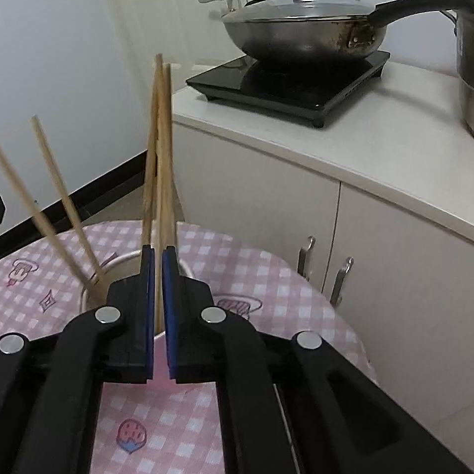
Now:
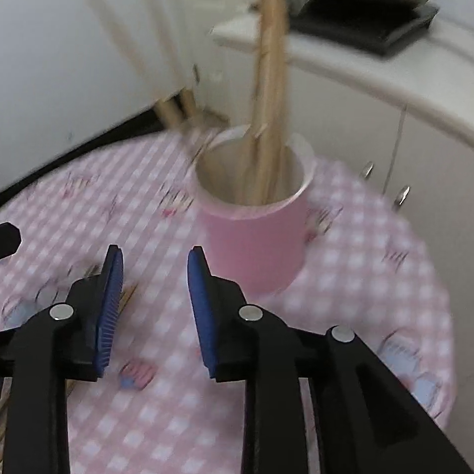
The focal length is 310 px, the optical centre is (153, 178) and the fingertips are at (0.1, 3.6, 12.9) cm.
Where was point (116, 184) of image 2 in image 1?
[52, 275]
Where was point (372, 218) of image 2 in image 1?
[295, 309]
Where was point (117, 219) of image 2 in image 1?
[51, 312]
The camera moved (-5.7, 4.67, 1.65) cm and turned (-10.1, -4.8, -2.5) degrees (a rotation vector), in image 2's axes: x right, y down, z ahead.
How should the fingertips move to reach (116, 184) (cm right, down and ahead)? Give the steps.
In image 1: (52, 275)
Lens distortion: too large to triangulate
Depth by eye ≈ 38.7 cm
Right of the camera = (x - centre x) · depth / focal length = (116 - 153) · 38.7 / 310 = -4.6 cm
Down from the camera = (y - centre y) · depth / focal length = (184 - 178) · 38.7 / 310 = 0.7 cm
From the fingertips = (right, down, depth) - fingertips = (-4.6, 0.7, 38.7) - (0.1, 3.6, 12.9) = (-4.7, -2.9, 25.8) cm
Would the fingertips close on that exact spot? no
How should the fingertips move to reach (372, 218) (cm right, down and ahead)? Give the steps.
In image 1: (295, 309)
Lens distortion: too large to triangulate
Depth by eye ≈ 23.7 cm
Right of the camera ≈ 20.7 cm
Down from the camera ≈ 3.7 cm
From the fingertips = (right, down, depth) - fingertips = (20.7, 3.7, 23.7) - (0.1, 3.6, 12.9) = (20.6, 0.1, 10.8) cm
Would the fingertips close on that exact spot? no
